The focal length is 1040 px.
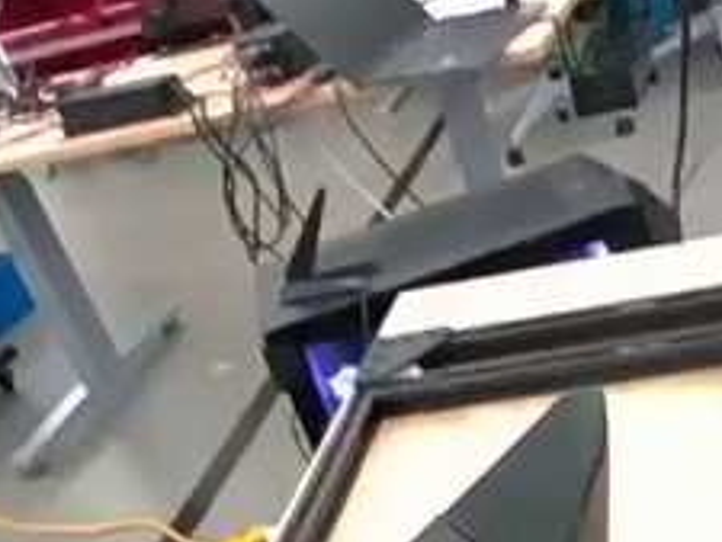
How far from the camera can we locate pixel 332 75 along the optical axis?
2011mm

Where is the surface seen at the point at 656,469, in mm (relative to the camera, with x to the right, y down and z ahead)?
(168, 114, 574)

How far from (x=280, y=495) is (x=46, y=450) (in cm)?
77.0

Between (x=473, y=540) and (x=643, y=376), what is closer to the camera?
(x=473, y=540)

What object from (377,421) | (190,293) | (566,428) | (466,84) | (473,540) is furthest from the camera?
(190,293)

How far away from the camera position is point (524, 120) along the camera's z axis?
3.654m

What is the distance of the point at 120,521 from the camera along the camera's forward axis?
242.0 centimetres

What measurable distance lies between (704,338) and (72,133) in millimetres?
1801

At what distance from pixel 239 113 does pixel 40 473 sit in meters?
1.182

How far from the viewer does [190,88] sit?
2.152 meters

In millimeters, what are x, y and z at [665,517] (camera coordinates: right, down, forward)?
(162, 133, 536)

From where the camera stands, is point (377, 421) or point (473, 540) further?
point (377, 421)

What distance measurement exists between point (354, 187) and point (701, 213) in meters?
1.247

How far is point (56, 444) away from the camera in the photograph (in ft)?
9.203

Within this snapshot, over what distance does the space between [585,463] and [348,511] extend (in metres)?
0.581

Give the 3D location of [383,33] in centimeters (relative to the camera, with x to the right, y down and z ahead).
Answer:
(5.0, -45.0, 200.0)

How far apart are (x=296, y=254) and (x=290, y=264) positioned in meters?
0.017

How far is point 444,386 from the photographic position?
0.708 m

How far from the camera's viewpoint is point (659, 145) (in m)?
3.227

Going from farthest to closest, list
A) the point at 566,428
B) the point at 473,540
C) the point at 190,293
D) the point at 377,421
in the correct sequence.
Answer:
the point at 190,293, the point at 377,421, the point at 566,428, the point at 473,540

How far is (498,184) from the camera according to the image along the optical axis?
1508 millimetres

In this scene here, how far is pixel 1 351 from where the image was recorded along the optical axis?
334.5 cm

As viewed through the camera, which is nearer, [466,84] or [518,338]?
[518,338]
